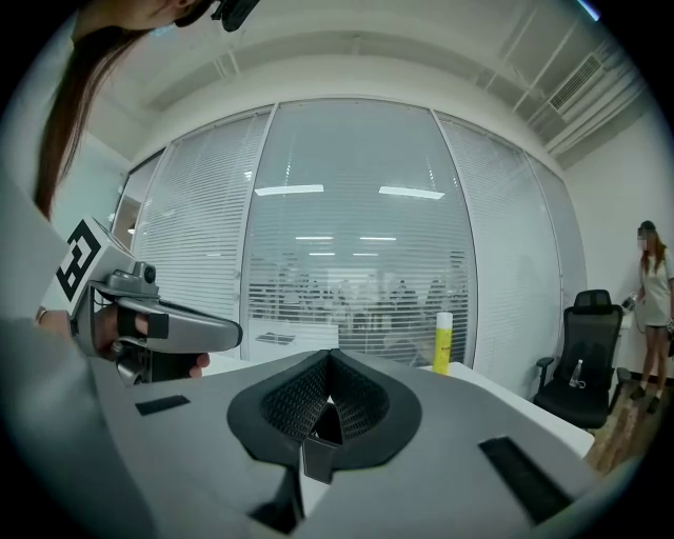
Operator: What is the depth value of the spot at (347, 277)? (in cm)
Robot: I'd estimate 62.8 centimetres.
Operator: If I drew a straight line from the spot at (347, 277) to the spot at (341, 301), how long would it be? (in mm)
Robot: It comes to 98 millimetres.
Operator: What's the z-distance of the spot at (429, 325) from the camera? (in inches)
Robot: Depth: 23.1 inches.
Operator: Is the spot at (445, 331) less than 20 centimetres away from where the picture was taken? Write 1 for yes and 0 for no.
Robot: 0
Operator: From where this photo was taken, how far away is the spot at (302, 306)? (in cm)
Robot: Maybe 61.9 centimetres.
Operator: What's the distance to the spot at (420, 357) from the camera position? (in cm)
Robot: It's 56.8 centimetres away.
